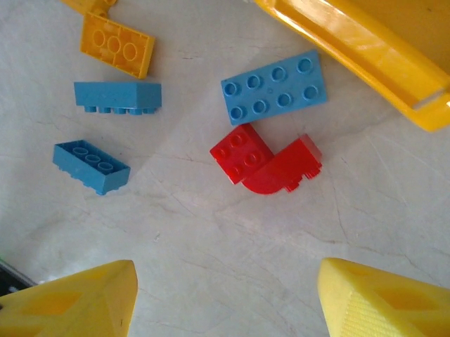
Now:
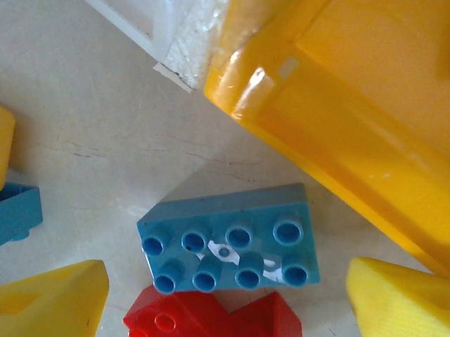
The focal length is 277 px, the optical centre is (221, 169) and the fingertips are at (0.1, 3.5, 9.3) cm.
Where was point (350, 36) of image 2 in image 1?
out of view
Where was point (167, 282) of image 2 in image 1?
[237, 111]
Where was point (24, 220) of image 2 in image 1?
[152, 98]
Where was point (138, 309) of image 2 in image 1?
[219, 140]
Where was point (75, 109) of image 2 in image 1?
[186, 29]
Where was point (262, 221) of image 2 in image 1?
[291, 63]
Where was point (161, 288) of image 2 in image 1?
[233, 116]
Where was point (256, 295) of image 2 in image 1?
[292, 138]
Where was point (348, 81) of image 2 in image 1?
out of view
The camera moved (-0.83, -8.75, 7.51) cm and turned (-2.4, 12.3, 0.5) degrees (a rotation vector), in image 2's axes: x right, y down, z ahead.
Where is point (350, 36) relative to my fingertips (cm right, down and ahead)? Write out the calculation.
In image 1: out of view, so can't triangulate
Estimated depth: about 8.7 cm
Right of the camera = (x - centre x) * depth / focal length = (350 - 221) * 8.7 / 277 = 4.1 cm
Down from the camera = (y - centre y) * depth / focal length = (36 - 169) * 8.7 / 277 = -4.2 cm
From the fingertips = (right, down, depth) - fingertips = (4.1, -4.2, 8.7) - (0.1, 3.5, 9.3) = (4.0, -7.7, -0.6) cm
Would the fingertips close on that exact spot? no
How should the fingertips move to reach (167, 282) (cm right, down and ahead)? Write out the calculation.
In image 1: (237, 111)
Lens distortion: small
Without the rotation = (237, 111) rotated by (2.4, -12.3, -0.5) degrees = (176, 98)
Disparity in y = 98 - 282 = -184 px
Pixels from centre = 98 - 169 = -71 px
Depth = (focal length * move down - pixels from centre * move ahead) / disparity = (277 * (-8.75) - (-71) * 7.51) / (-184) = (-2423.75 - (-533.21)) / (-184) = -1890.54 / (-184) = 10.3 cm
Right of the camera = (x - centre x) * depth / focal length = (167 - 221) * 10.3 / 277 = -2.0 cm
Down from the camera = (y - centre y) * depth / focal length = (282 - 169) * 10.3 / 277 = 4.2 cm
From the fingertips = (right, down, depth) - fingertips = (-2.0, 4.2, 10.3) - (0.1, 3.5, 9.3) = (-2.1, 0.7, 1.0) cm
Would the fingertips close on that exact spot? maybe
